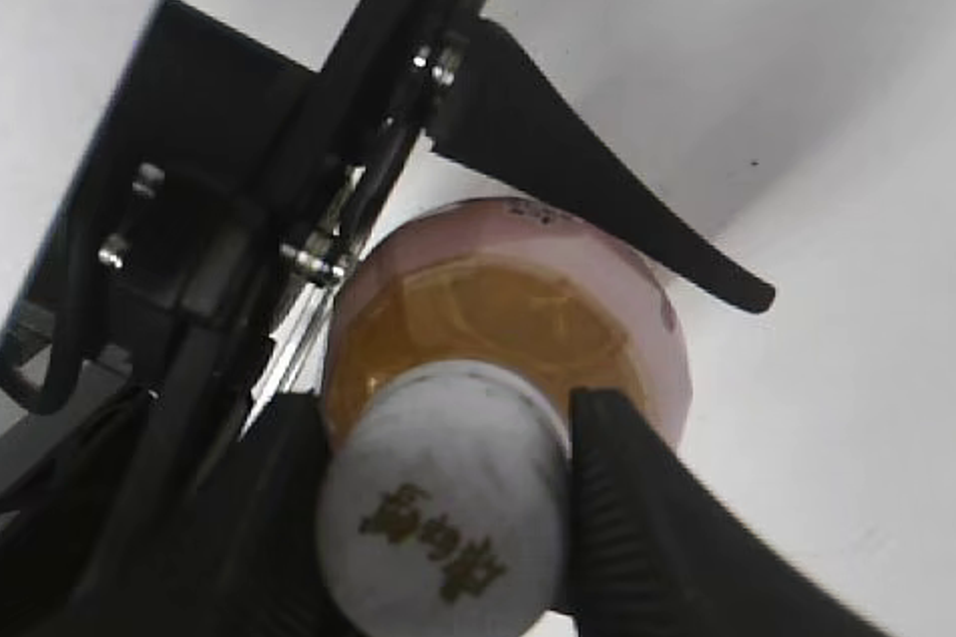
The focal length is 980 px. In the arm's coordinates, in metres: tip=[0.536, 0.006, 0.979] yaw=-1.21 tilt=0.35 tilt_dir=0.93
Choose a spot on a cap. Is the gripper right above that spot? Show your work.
Cap: pixel (438, 515)
Going straight down, the gripper lands at: (449, 467)
Gap right in the image: about 0.000 m
Gap up in the image: about -0.002 m
Image right, in the arm's axes = (cos(yaw), sin(yaw)) = (cos(-1.21), sin(-1.21)) = (0.353, -0.936)
Image up, in the arm's axes = (-sin(yaw), cos(yaw)) = (0.936, 0.353)
Move = gap right * image right + gap up * image up = 0.000 * (0.353, -0.936) + (-0.002) * (0.936, 0.353) = (-0.002, -0.001) m
New position = tip + move = (0.536, 0.006) + (-0.002, -0.001) = (0.534, 0.005) m
Length of the move = sqrt((-0.002)^2 + (-0.001)^2) = 0.002 m
Lined up (within 0.02 m)? 0.002 < 0.02, so yes
